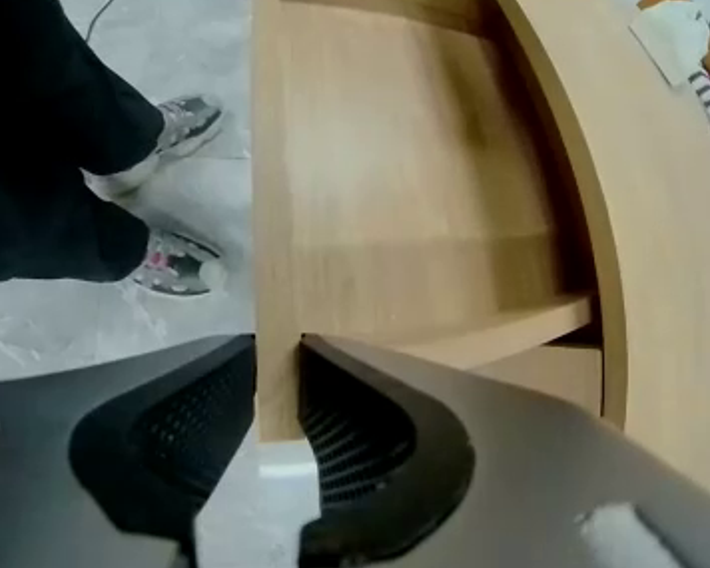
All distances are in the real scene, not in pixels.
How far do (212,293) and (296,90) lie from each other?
0.370 meters

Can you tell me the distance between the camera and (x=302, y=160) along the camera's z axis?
0.177 m

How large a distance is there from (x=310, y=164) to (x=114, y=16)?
2.726 ft

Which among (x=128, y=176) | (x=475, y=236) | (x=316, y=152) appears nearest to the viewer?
(x=316, y=152)

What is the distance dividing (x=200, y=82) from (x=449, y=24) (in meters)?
0.520

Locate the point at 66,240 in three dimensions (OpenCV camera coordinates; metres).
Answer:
(-0.301, -0.025, 0.230)

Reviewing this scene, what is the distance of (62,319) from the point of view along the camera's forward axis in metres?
0.397

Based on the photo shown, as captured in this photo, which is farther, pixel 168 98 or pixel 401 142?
pixel 168 98

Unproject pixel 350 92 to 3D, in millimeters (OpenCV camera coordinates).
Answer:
(2, -137, 191)

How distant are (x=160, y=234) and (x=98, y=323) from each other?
0.213 metres

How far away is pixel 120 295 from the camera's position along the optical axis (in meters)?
0.433

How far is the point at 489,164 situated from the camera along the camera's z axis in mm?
227

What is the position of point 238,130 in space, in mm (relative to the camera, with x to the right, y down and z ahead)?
(-222, -294, 501)

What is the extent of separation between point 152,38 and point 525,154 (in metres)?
0.783

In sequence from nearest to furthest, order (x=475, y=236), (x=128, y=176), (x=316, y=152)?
(x=316, y=152), (x=475, y=236), (x=128, y=176)

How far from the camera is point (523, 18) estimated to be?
0.503 ft

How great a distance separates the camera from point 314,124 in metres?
0.181

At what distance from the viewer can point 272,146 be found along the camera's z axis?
0.106m

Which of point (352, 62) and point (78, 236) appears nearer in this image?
point (352, 62)

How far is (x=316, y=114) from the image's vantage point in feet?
0.596

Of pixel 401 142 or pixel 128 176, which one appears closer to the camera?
pixel 401 142

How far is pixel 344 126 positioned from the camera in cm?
18.8
